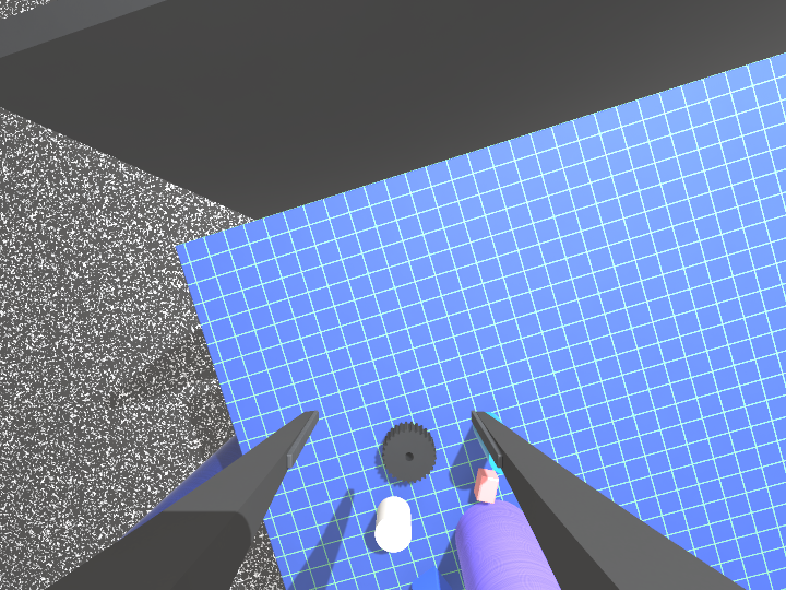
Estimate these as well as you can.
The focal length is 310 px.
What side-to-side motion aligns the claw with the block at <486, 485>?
right: 0.091 m
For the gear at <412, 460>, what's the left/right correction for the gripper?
right: 0.017 m
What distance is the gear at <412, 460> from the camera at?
0.302 m
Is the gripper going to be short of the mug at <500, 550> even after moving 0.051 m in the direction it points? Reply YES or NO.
YES
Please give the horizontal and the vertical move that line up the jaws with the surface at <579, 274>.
right: 0.188 m, up: 0.073 m
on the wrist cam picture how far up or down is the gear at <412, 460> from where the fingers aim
down: 0.110 m
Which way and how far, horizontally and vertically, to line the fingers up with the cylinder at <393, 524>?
left: 0.001 m, down: 0.169 m
